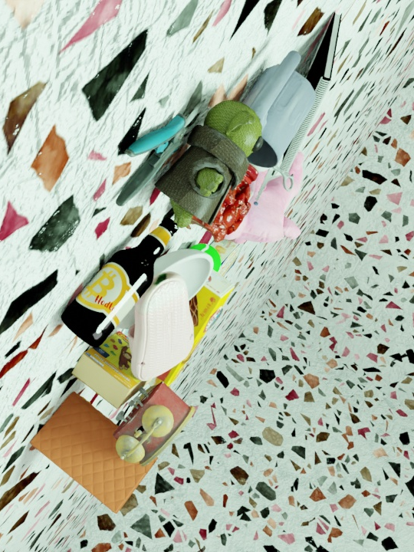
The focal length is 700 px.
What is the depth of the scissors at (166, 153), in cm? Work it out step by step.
Opposite edges: (199, 103), (121, 206)
Actual size parallel to the image plane ≈ 13.4 cm
Apparent size = √((199 - 121)² + (206 - 103)²) = 129 px
Distance from the camera = focal length × actual size / apparent size = 700 × 13.4 / 129 = 72.7 cm
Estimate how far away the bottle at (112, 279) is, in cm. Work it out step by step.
Opposite edges: (175, 222), (75, 334)
Actual size parallel to the image plane ≈ 18.2 cm
Apparent size = √((175 - 75)² + (334 - 222)²) = 150 px
Distance from the camera = focal length × actual size / apparent size = 700 × 18.2 / 150 = 84.9 cm
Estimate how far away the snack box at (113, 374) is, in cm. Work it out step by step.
Opposite edges: (82, 382), (128, 336)
Actual size parallel to the image plane ≈ 10.0 cm
Apparent size = √((128 - 82)² + (382 - 336)²) = 65 px
Distance from the camera = focal length × actual size / apparent size = 700 × 10.0 / 65 = 107.7 cm
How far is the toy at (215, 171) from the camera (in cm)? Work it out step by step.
Opposite edges: (252, 109), (174, 221)
Actual size parallel to the image plane ≈ 15.4 cm
Apparent size = √((252 - 174)² + (221 - 109)²) = 136 px
Distance from the camera = focal length × actual size / apparent size = 700 × 15.4 / 136 = 79.3 cm
